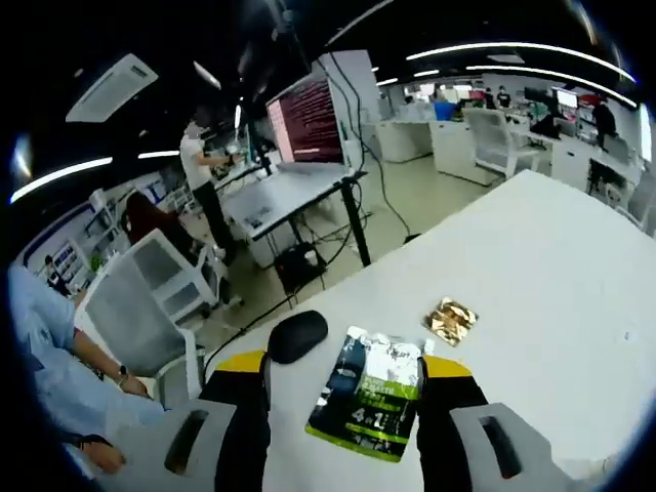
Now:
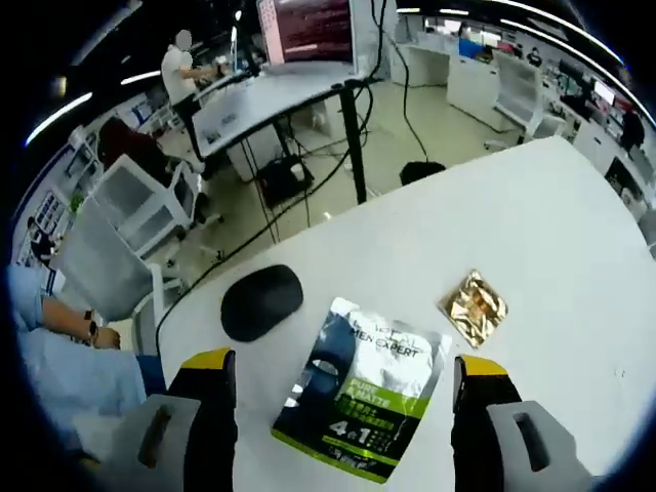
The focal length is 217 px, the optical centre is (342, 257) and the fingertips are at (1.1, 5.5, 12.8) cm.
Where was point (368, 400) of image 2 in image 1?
[378, 390]
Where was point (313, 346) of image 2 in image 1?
[336, 362]
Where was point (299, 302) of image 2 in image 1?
[325, 332]
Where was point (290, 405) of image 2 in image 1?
[321, 403]
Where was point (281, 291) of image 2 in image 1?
[312, 325]
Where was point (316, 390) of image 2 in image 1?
[340, 389]
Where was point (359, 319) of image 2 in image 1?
[367, 338]
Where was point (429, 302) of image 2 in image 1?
[415, 321]
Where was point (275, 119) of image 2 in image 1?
[297, 211]
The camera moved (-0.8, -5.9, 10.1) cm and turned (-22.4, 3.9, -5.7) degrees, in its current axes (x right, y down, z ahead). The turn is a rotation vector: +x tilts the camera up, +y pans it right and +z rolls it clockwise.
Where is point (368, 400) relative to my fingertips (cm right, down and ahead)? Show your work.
In image 1: (378, 390)
Lens distortion: large, but it has little effect on this depth
Corrected for the turn = (378, 390) rotated by (22.4, -3.9, 5.7) degrees = (351, 293)
Parallax in y = 293 - 400 = -107 px
Pixels from centre = 293 - 257 = 36 px
Depth = (focal length * move down - pixels from centre * move ahead) / parallax = (217 * (-5.9) - 36 * 10.1) / (-107) = (-1280.3 - 363.6) / (-107) = -1643.9 / (-107) = 15.4 cm
Right of the camera ≈ 2.2 cm
Down from the camera ≈ 12.1 cm
From the fingertips = (right, down, depth) - fingertips = (2.2, 12.1, 15.4) - (1.1, 5.5, 12.8) = (1.1, 6.6, 2.6) cm
Between the fingers? no
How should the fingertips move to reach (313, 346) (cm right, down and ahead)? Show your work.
In image 1: (336, 362)
Lens distortion: small
Corrected for the turn = (336, 362) rotated by (22.4, -3.9, 5.7) degrees = (317, 269)
Parallax in y = 269 - 346 = -77 px
Pixels from centre = 269 - 257 = 12 px
Depth = (focal length * move down - pixels from centre * move ahead) / parallax = (217 * (-5.9) - 12 * 10.1) / (-77) = (-1280.3 - 121.2) / (-77) = -1401.5 / (-77) = 18.2 cm
Right of the camera ≈ -2.6 cm
Down from the camera ≈ 8.1 cm
From the fingertips = (right, down, depth) - fingertips = (-2.6, 8.1, 18.2) - (1.1, 5.5, 12.8) = (-3.7, 2.6, 5.4) cm
Between the fingers? no
